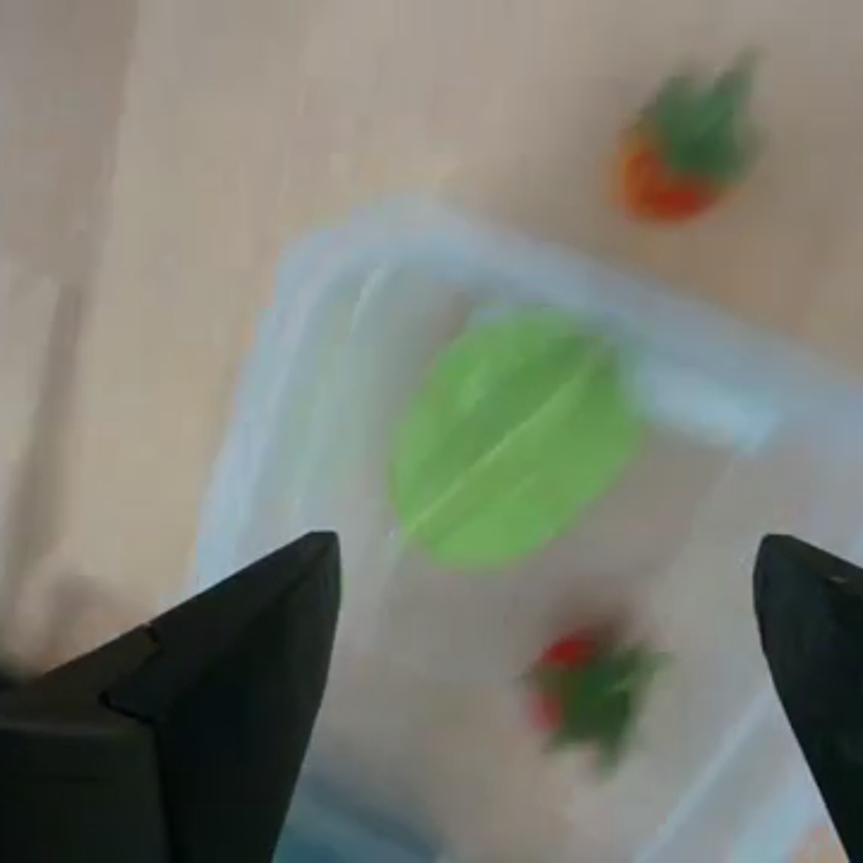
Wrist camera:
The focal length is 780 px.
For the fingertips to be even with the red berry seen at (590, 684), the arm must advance 10.8 centimetres.
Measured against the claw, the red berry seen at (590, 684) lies right.
